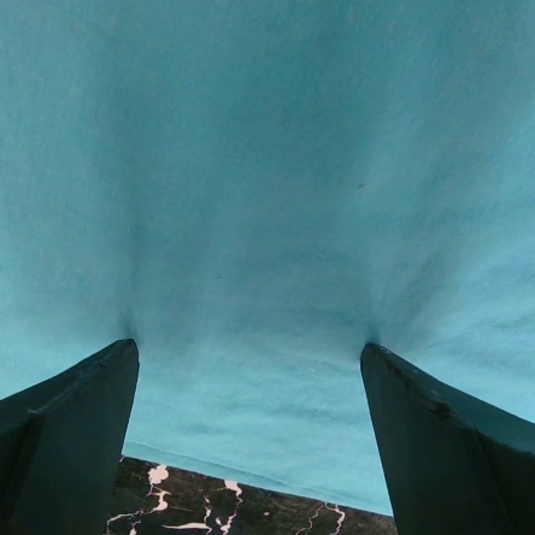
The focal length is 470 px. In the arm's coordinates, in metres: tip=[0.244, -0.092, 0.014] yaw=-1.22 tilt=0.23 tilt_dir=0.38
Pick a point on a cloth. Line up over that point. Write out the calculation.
Cloth: pixel (252, 187)
Where the gripper would land: (250, 342)
Offset right in the picture ≈ 0.000 m
Offset up in the picture ≈ 0.053 m
Picture right, in the arm's axes = (cos(yaw), sin(yaw)) = (cos(-1.22), sin(-1.22)) = (0.344, -0.939)
Picture up, in the arm's axes = (-sin(yaw), cos(yaw)) = (0.939, 0.344)
Move = offset right × picture right + offset up × picture up = 0.000 × (0.344, -0.939) + 0.053 × (0.939, 0.344) = (0.050, 0.018) m
Goal = tip + move = (0.244, -0.092) + (0.050, 0.018) = (0.294, -0.074) m
Distance to move = √(0.050² + 0.018²) = 0.053 m
Lined up already (within 0.02 m)? 0.053 ≥ 0.02, so no
